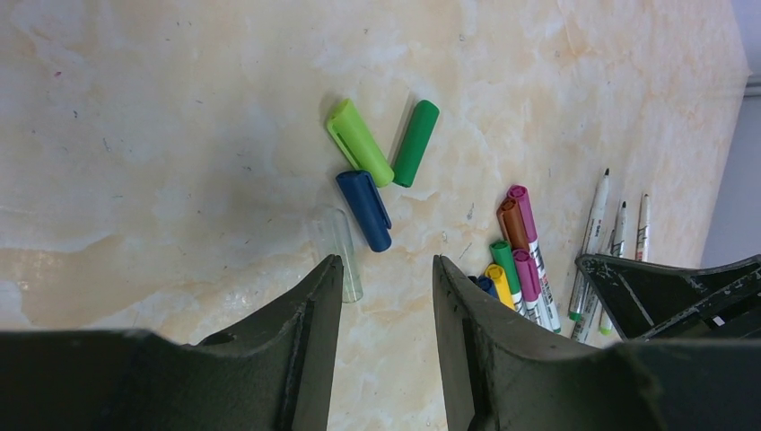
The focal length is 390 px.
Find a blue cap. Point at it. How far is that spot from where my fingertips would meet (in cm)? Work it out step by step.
Where the fingertips would meet: at (387, 266), depth ≈ 14.9 cm
Blue cap: at (355, 180), depth ≈ 16.7 cm
Ahead = object depth − fingertip depth = 16.7 − 14.9 = 1.8 cm
Right of the fingertips ≈ -1.3 cm
Down from the fingertips ≈ -3.5 cm
Distance = √(ahead² + right² + down²) = √(1.8² + (-1.3)² + (-3.5)²) = 4.1 cm
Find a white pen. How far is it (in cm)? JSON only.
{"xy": [590, 247], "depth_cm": 34.7}
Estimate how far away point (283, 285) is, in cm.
16.4
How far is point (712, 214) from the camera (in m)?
0.615
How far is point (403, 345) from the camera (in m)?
0.216
